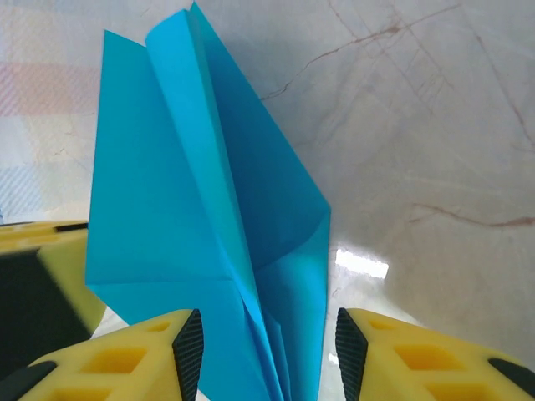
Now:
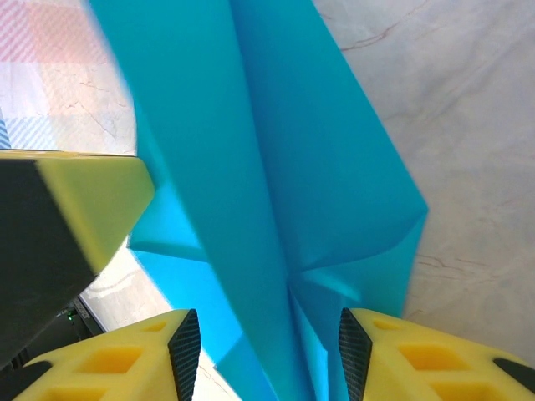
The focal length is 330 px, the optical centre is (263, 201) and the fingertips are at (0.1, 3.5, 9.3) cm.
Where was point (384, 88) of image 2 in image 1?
[291, 124]
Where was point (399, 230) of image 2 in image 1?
[314, 227]
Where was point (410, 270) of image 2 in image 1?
[327, 256]
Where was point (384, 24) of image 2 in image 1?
[284, 81]
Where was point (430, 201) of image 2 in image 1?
[330, 203]
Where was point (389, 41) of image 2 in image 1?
[288, 92]
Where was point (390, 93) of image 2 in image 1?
[295, 128]
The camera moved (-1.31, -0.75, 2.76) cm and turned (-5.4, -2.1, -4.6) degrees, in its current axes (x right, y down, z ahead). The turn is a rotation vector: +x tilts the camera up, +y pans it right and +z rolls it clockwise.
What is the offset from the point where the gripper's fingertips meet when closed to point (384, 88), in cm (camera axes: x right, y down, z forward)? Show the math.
In image 1: (291, 124)
Lens distortion: small
With the camera's turn undone = (291, 124) rotated by (5.4, 2.1, 4.6) degrees = (312, 93)
Parallax in x = 312 - 384 = -72 px
Pixels from centre = 312 - 263 = 49 px
Depth = (focal length · move right - pixels from centre · move ahead) / parallax = (330 · (-1.31) - 49 · 2.76) / (-72) = (-432.3 - 135.24) / (-72) = -567.54 / (-72) = 7.9 cm
Right of the camera = (x - centre x) · depth / focal length = (384 - 263) · 7.9 / 330 = 2.9 cm
Down from the camera = (y - centre y) · depth / focal length = (88 - 201) · 7.9 / 330 = -2.7 cm
Offset = (right, down, depth) - fingertips = (2.9, -2.7, 7.9) - (0.1, 3.5, 9.3) = (2.8, -6.2, -1.4) cm
Would the fingertips close on that exact spot? no
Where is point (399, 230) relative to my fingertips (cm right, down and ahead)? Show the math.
In image 1: (314, 227)
Lens distortion: small
With the camera's turn undone = (314, 227) rotated by (5.4, 2.1, 4.6) degrees = (325, 200)
Parallax in x = 325 - 399 = -74 px
Pixels from centre = 325 - 263 = 62 px
Depth = (focal length · move right - pixels from centre · move ahead) / parallax = (330 · (-1.31) - 62 · 2.76) / (-74) = (-432.3 - 171.12) / (-74) = -603.42 / (-74) = 8.2 cm
Right of the camera = (x - centre x) · depth / focal length = (399 - 263) · 8.2 / 330 = 3.4 cm
Down from the camera = (y - centre y) · depth / focal length = (230 - 201) · 8.2 / 330 = 0.7 cm
Offset = (right, down, depth) - fingertips = (3.4, 0.7, 8.2) - (0.1, 3.5, 9.3) = (3.3, -2.8, -1.1) cm
Would the fingertips close on that exact spot? no
